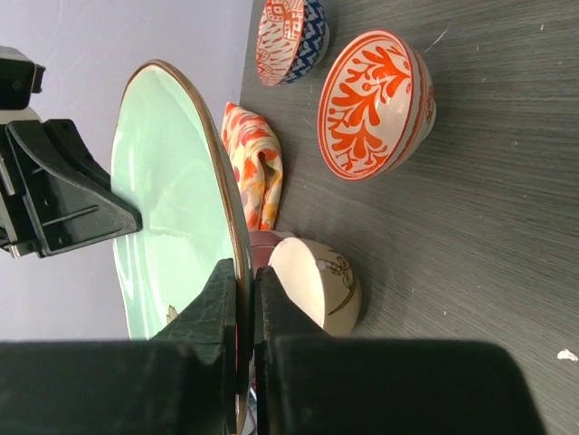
<question>Can you tell me whether the point at (242, 124) or the point at (401, 315) is closer to the camera?
A. the point at (401, 315)
B. the point at (242, 124)</question>
<answer>A</answer>
<question>What's the z-distance of the point at (265, 169) from the camera?
A. 1.079m
B. 0.526m
C. 0.754m
D. 0.368m</question>
<answer>B</answer>
<question>Is it the point at (403, 139) or the point at (358, 96) that's farther from the camera?
A. the point at (358, 96)
B. the point at (403, 139)</question>
<answer>A</answer>
<question>Would the point at (317, 217) be more than 0.2m from the camera in this shot?
A. Yes
B. No</question>
<answer>A</answer>
<question>Is the point at (304, 169) less than 0.3m from the camera?
A. No
B. Yes</question>
<answer>A</answer>
